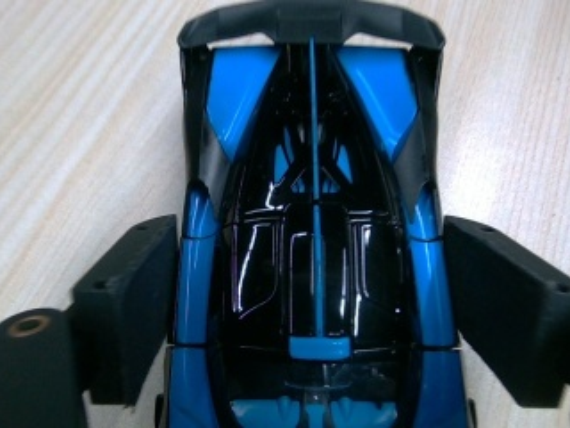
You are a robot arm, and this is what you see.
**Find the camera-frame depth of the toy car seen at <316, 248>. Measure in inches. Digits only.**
3.0

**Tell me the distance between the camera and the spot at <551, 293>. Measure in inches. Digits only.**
2.4

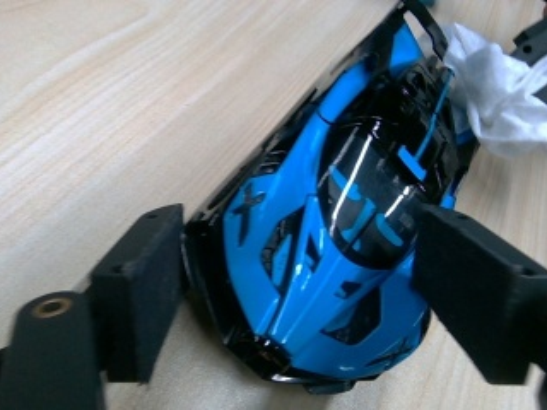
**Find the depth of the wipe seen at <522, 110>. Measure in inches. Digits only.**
5.1

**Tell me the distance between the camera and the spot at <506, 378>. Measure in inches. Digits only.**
2.7

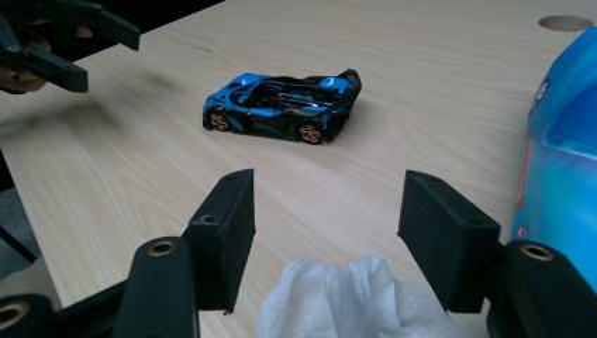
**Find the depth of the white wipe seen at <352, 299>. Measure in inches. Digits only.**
5.2

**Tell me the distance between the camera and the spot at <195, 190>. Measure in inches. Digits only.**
9.2

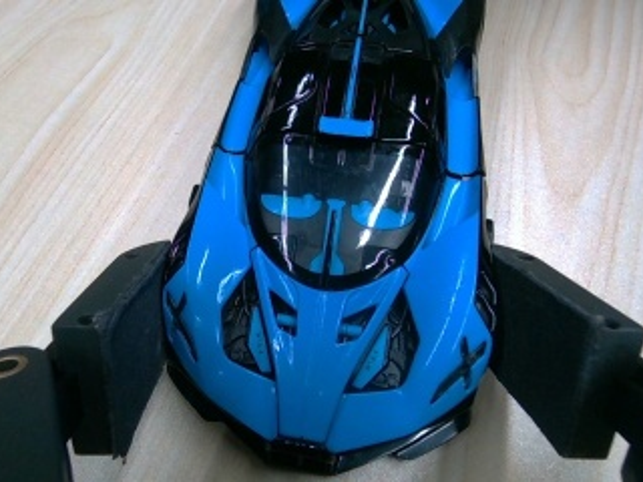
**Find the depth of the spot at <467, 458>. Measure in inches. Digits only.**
3.7

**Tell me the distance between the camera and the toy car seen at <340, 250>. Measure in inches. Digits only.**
3.2

